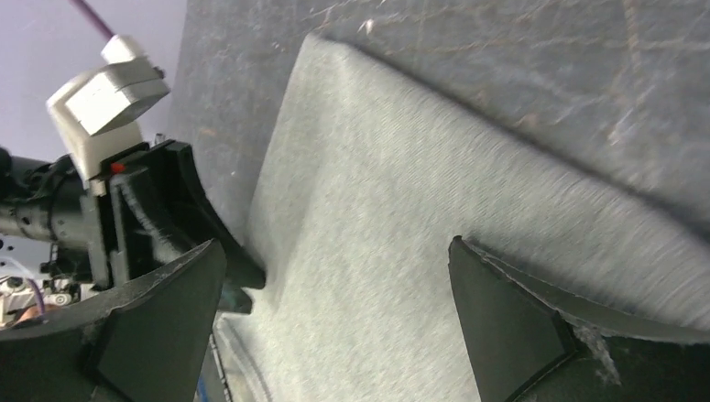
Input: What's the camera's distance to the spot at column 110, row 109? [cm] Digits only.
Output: 21.2
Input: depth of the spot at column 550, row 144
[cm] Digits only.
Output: 13.2
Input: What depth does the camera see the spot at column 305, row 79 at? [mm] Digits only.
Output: 272
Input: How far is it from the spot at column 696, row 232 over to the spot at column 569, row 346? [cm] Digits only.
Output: 5.7
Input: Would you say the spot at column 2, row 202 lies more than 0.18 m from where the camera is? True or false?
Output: True.
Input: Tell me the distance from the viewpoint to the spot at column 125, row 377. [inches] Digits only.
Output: 3.1
